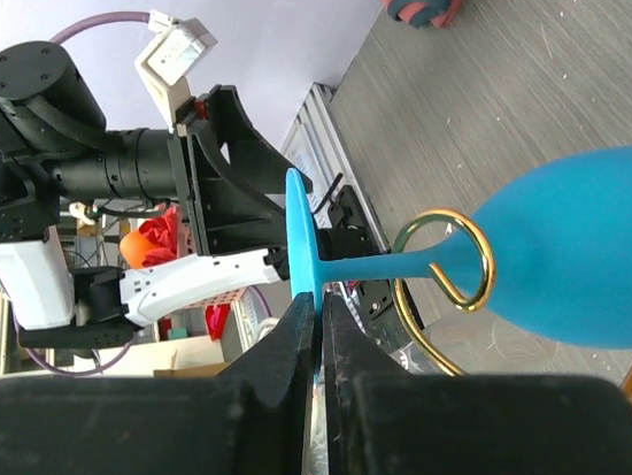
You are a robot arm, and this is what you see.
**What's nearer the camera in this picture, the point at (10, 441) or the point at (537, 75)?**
the point at (10, 441)

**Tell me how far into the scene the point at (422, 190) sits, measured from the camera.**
547 millimeters

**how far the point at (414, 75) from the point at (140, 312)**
445 millimeters

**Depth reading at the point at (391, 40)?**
601 millimeters

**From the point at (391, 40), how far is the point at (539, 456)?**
640 millimeters

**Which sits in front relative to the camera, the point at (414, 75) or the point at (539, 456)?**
the point at (539, 456)

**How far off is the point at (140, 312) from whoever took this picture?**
550 millimeters

